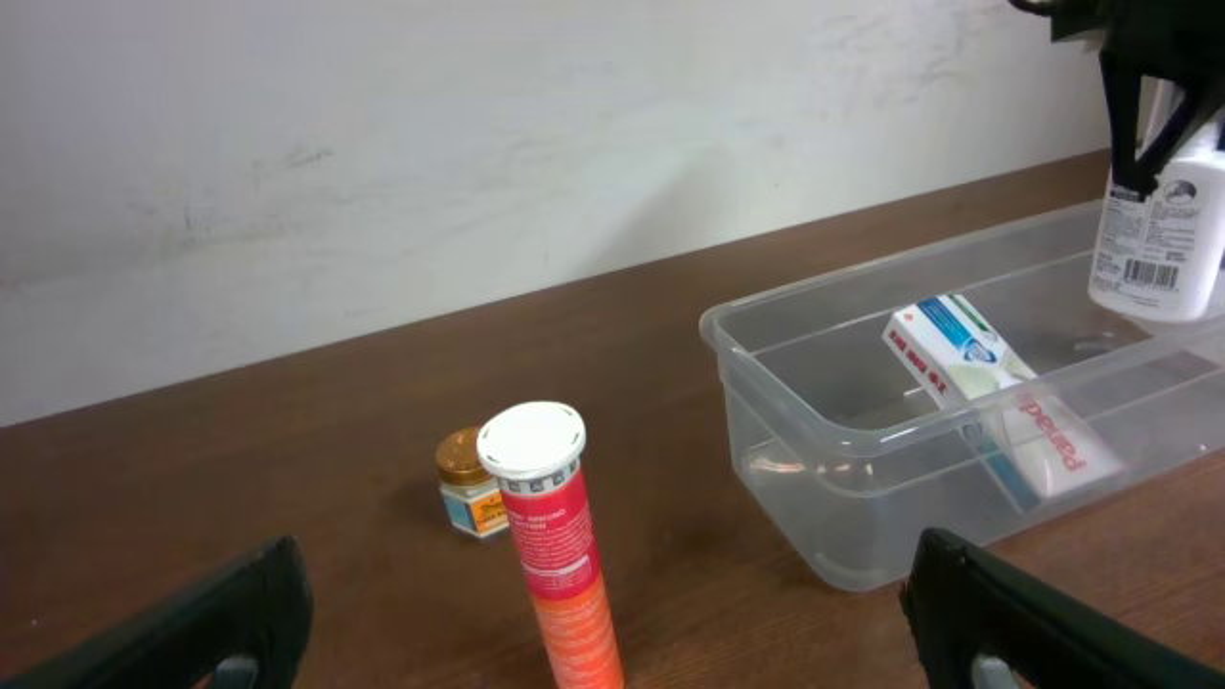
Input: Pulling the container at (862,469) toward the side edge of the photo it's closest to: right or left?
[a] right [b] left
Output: [a]
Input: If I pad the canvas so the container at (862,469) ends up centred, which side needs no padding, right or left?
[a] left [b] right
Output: [a]
